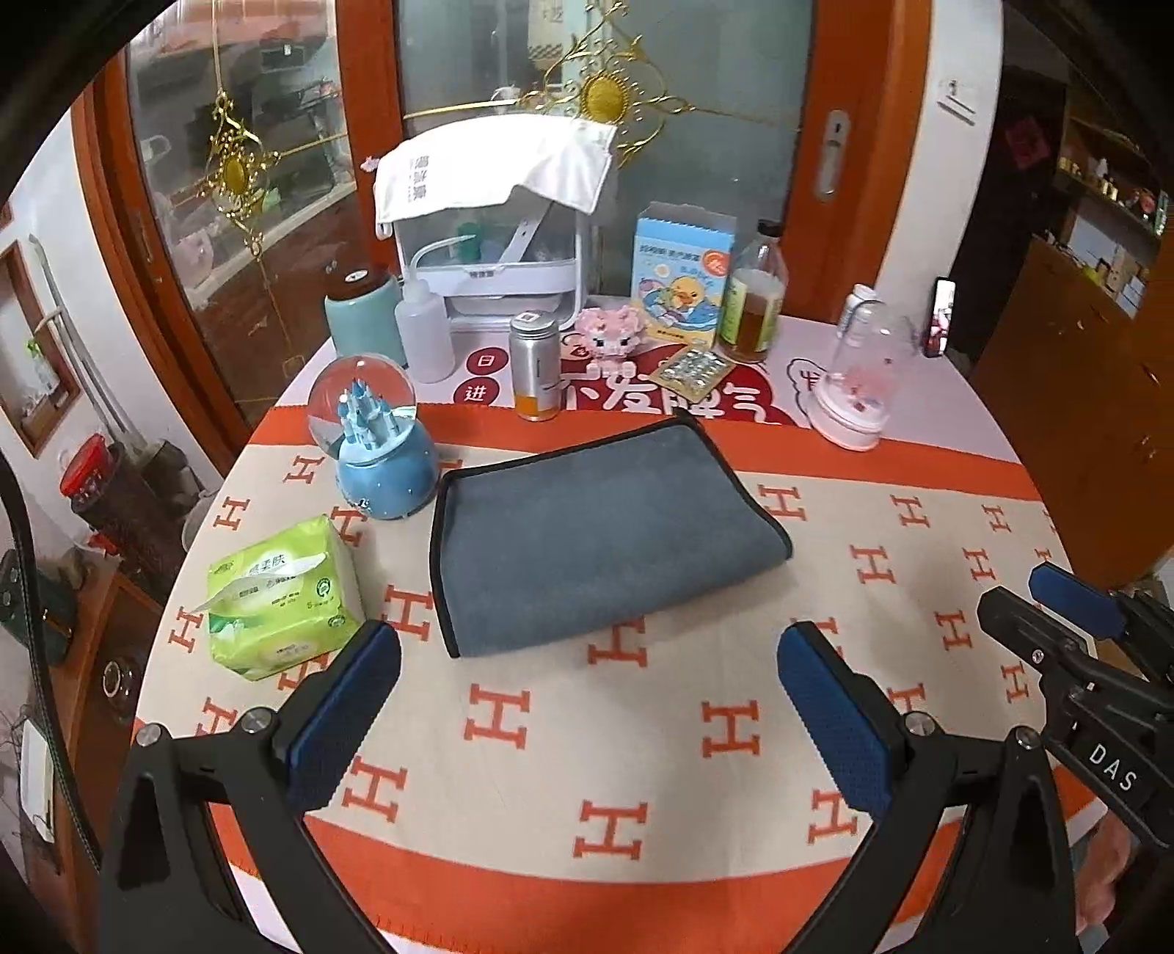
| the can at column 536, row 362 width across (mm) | 50 |
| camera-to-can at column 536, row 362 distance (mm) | 434 |
